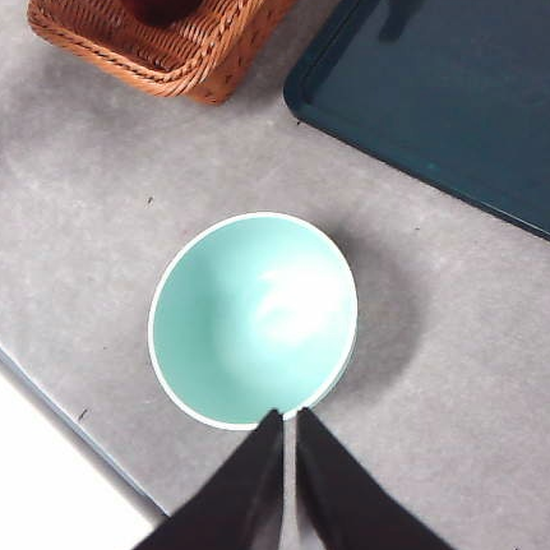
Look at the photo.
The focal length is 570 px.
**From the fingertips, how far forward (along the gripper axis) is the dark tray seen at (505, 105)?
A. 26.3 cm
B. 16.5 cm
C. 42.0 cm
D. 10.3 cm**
A.

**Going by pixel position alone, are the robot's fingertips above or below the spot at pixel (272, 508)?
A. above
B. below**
A.

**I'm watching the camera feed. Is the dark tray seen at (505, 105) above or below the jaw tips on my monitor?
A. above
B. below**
A.

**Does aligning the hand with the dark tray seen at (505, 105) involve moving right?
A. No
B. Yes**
B.

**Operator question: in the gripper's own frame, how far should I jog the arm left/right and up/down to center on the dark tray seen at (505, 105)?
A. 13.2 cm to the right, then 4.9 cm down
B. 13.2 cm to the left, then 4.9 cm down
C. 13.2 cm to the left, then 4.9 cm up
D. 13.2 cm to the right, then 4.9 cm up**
D.

